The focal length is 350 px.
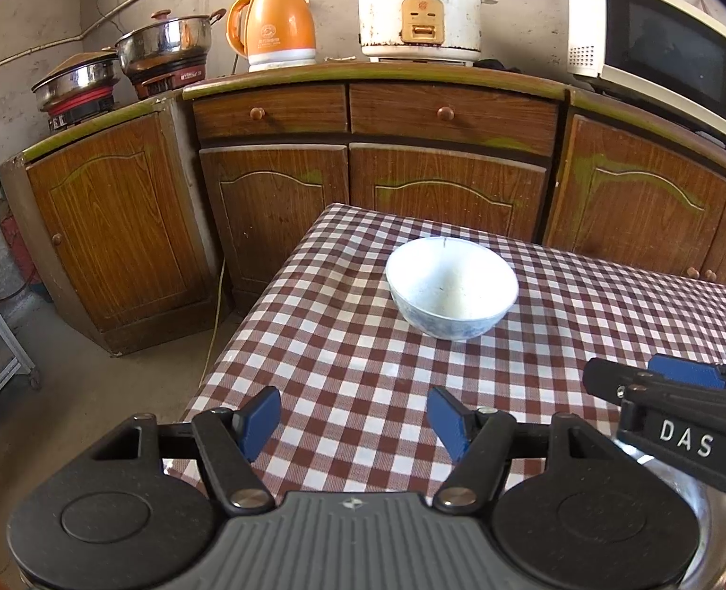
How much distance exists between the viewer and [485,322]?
28.3 cm

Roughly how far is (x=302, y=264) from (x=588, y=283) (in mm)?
385

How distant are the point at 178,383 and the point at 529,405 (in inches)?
33.28

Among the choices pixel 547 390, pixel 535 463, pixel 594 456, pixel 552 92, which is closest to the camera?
pixel 594 456

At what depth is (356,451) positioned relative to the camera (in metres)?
0.26

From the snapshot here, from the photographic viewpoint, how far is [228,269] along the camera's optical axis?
2.980 feet

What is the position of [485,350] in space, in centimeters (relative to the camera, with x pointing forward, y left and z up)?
(33.2, -12.2, -5.4)

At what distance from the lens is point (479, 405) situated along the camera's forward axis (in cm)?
28.4

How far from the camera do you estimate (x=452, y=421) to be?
0.357 feet

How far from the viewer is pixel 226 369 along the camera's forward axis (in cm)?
30.7

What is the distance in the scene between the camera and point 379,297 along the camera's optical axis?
39.4 centimetres

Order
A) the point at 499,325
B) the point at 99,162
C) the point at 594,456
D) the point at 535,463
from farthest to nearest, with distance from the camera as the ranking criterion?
1. the point at 99,162
2. the point at 499,325
3. the point at 535,463
4. the point at 594,456

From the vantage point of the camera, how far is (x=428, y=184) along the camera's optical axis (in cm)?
60.8

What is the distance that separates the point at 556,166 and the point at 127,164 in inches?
34.17

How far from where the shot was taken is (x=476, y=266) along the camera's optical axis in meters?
0.36

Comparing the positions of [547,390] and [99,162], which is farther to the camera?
[99,162]

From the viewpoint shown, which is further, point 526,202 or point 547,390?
point 526,202

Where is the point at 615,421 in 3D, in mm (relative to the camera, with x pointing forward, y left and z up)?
(254, -239, -115)

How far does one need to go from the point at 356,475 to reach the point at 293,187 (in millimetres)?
589

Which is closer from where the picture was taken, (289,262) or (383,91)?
(289,262)

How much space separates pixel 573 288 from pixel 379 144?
0.40 m

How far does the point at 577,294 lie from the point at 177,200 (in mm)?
824

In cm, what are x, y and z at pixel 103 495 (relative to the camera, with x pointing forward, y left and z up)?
(4.7, 5.2, -3.9)
